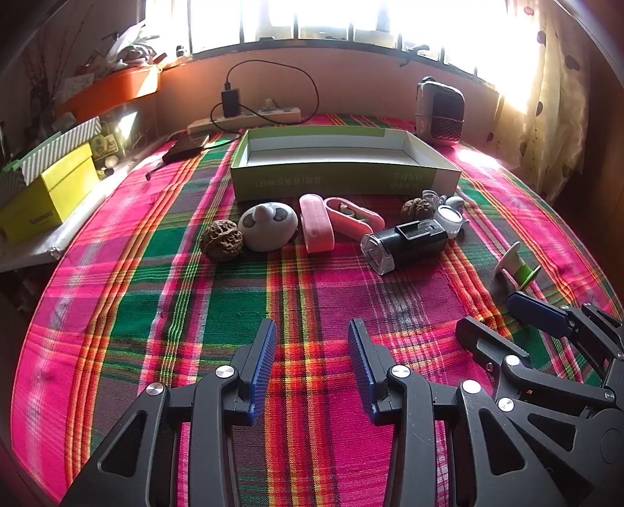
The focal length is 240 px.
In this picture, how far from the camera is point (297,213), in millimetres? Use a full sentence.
Point (297,213) lies at roughly 205 mm from the camera.
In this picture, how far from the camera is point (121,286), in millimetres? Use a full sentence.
Point (121,286) lies at roughly 146 mm from the camera.
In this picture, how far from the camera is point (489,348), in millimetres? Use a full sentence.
Point (489,348) lies at roughly 92 mm from the camera.
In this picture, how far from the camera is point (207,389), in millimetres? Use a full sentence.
Point (207,389) lies at roughly 65 mm from the camera.
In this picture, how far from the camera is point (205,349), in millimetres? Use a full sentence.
Point (205,349) lies at roughly 119 mm from the camera.
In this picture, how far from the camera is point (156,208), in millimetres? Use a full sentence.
Point (156,208) lies at roughly 221 mm from the camera.
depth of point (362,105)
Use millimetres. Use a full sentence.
Point (362,105) has a depth from the camera of 544 mm.
